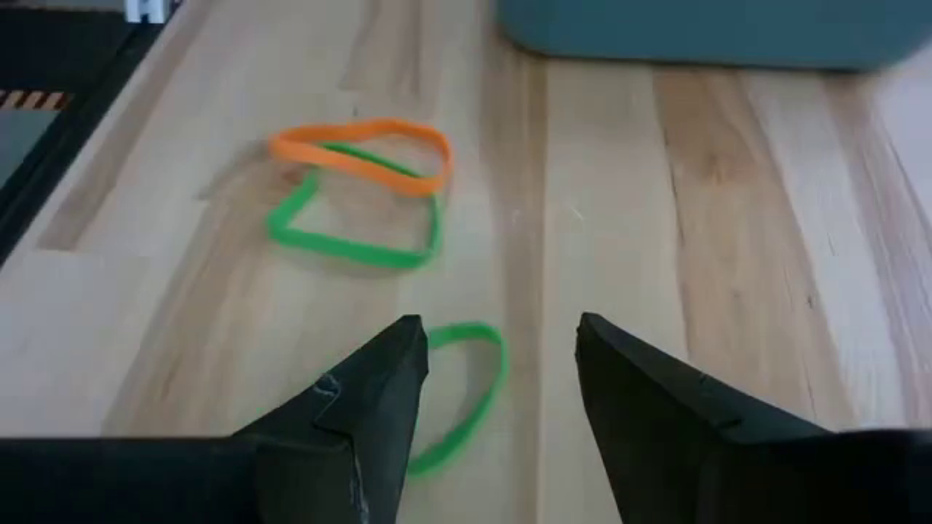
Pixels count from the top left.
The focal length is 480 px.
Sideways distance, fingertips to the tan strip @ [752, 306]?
right by 80 mm
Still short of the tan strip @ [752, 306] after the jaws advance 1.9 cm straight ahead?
yes
